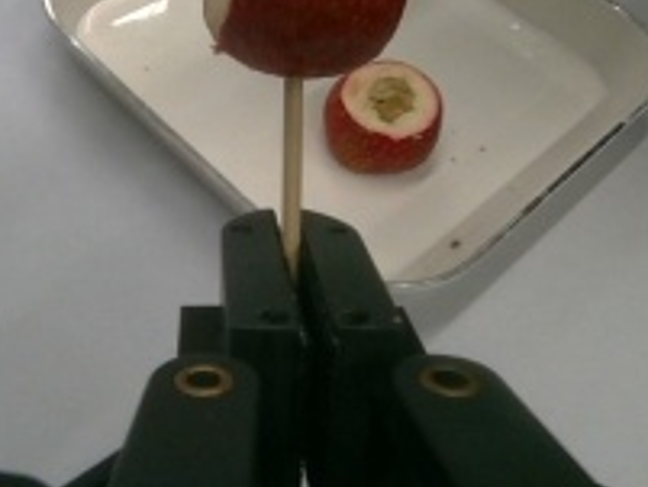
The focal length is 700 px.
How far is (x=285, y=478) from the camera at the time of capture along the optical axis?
7.9 cm

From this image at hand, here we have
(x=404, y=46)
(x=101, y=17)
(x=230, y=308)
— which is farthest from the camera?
(x=404, y=46)

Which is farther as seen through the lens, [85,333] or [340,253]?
[85,333]

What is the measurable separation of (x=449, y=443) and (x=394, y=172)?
13.6 cm

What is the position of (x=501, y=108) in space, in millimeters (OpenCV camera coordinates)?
(53, -42, 226)

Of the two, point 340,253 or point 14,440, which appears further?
point 14,440

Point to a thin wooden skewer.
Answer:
[294,159]

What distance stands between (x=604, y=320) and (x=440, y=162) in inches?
2.32

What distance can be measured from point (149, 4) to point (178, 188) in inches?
2.94

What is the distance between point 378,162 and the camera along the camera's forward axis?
0.621ft

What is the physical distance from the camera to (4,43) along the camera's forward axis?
20.2 cm

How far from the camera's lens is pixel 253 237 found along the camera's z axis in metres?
0.10

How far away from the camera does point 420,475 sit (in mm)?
66

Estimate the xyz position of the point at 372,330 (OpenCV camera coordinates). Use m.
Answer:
(0.005, 0.009, 0.078)

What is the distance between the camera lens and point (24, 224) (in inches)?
6.62

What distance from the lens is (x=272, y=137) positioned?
0.652ft

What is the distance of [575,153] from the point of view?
218mm

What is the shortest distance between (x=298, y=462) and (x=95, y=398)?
8.3 cm
